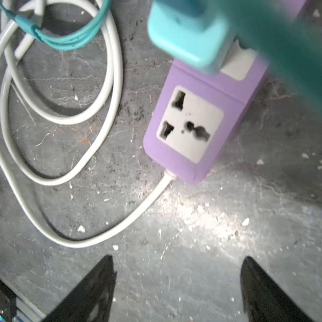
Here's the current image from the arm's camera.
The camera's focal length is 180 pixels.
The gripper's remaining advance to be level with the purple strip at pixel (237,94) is 4.0 centimetres.
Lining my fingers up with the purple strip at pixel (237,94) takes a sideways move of 3.3 centimetres right.
